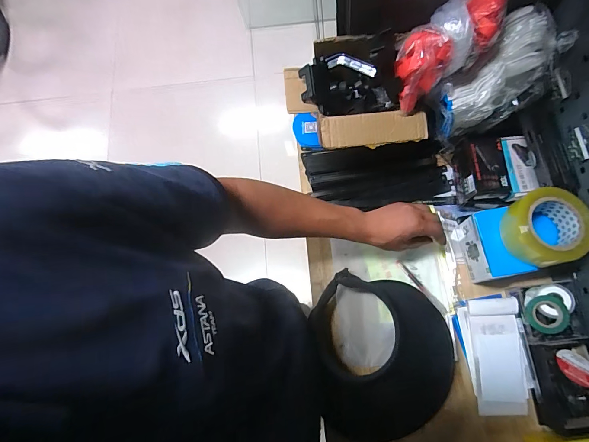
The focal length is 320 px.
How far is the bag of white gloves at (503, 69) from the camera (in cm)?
56.7
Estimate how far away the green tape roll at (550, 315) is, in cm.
56.0
